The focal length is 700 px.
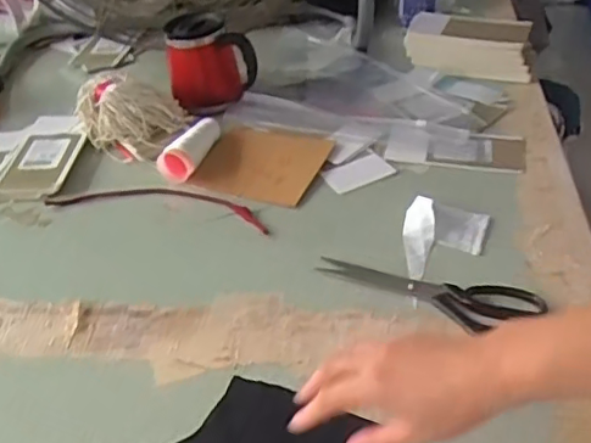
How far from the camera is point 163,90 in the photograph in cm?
107.9

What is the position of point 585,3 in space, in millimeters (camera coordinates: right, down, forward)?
(931, -702, 2249)

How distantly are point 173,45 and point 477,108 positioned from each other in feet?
1.30

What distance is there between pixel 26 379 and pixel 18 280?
0.18 meters

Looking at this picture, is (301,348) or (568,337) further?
(301,348)

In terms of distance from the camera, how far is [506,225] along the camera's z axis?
743mm

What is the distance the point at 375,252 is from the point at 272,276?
0.11 meters

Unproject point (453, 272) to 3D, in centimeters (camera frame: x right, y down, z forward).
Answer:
(15.5, 4.9, 68.2)

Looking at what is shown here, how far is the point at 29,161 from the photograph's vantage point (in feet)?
2.72

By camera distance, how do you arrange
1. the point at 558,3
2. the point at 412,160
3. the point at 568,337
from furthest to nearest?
1. the point at 558,3
2. the point at 412,160
3. the point at 568,337

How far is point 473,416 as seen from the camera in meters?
0.42

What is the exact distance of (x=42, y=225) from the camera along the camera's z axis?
30.45 inches

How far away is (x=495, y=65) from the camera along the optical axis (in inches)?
36.71

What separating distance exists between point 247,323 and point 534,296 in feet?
0.88

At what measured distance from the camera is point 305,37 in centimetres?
105.8

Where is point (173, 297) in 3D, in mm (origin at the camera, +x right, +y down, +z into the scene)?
(-131, 82, 747)

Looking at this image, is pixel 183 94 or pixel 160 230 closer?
pixel 160 230

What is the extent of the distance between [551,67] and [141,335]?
1.66m

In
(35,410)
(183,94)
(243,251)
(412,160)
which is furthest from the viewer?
(183,94)

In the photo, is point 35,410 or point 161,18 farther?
point 161,18

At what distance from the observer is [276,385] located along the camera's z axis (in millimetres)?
593

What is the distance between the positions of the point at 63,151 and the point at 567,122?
102.1cm

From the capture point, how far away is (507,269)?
678 millimetres
